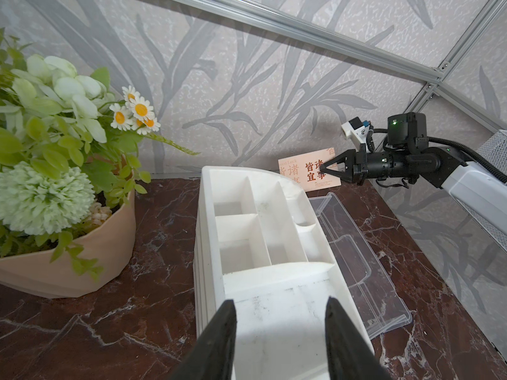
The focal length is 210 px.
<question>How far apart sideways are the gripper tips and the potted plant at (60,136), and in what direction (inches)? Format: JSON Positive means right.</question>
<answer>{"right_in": -6.9}</answer>
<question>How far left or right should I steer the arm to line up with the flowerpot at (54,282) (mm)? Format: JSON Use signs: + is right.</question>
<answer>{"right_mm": -298}</answer>
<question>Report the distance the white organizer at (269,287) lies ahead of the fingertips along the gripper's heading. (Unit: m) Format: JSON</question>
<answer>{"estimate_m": 0.120}</answer>
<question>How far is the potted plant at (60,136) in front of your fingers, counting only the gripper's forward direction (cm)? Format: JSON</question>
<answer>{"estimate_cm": 10.6}</answer>
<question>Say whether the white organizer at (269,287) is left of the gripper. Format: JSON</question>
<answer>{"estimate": true}</answer>
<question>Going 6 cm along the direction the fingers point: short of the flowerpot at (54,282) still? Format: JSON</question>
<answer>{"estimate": true}</answer>
